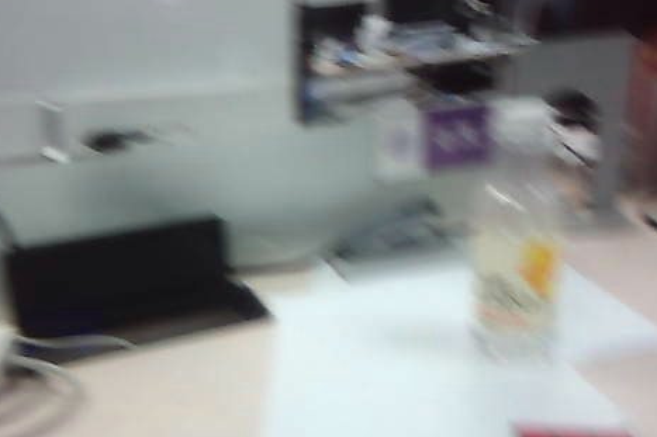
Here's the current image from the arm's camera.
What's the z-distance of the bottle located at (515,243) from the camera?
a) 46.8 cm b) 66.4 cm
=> a
